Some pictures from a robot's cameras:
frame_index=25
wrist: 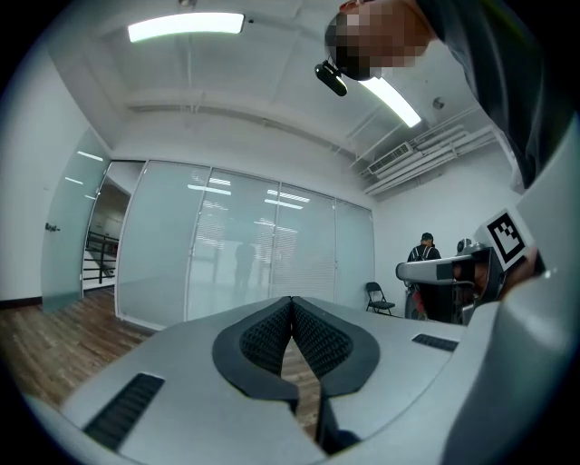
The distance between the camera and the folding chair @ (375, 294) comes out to 226 centimetres.
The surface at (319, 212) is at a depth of 216 centimetres.
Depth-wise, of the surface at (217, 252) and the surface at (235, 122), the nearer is the surface at (217, 252).
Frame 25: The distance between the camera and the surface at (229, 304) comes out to 147 centimetres.
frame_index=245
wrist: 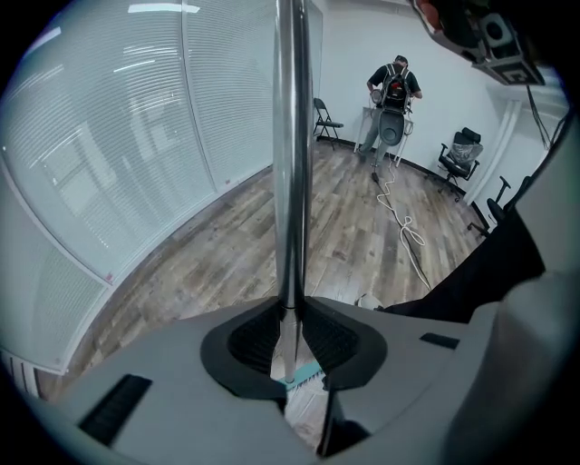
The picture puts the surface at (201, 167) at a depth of 81 centimetres.
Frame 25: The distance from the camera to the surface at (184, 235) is 139 centimetres.
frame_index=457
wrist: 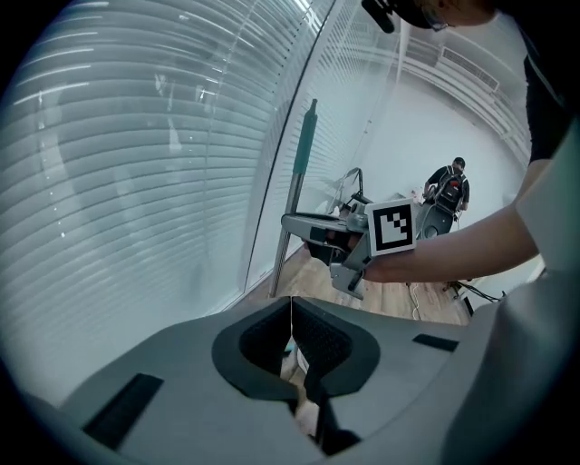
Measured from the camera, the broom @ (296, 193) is 20 centimetres away.
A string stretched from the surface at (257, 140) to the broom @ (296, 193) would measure 17 centimetres.
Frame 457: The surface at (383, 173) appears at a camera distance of 177 centimetres.
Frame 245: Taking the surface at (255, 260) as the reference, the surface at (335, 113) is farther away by 113 centimetres.
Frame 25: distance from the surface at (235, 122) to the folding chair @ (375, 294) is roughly 403 centimetres
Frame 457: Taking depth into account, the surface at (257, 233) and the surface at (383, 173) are 220 centimetres apart.
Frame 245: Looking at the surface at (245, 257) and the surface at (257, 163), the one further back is the surface at (257, 163).
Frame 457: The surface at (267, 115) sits 24 centimetres from the camera.
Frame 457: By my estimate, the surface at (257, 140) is 26 centimetres from the camera.
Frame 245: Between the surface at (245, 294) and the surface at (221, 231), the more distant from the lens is the surface at (221, 231).
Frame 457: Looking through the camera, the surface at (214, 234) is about 31 centimetres away.
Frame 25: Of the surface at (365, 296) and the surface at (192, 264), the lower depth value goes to the surface at (192, 264).
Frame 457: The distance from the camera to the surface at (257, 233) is 47 centimetres.
